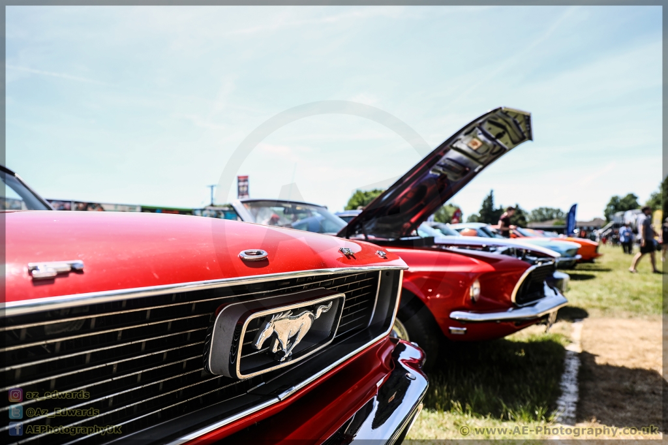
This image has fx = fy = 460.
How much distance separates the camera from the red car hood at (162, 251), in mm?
1011 millimetres
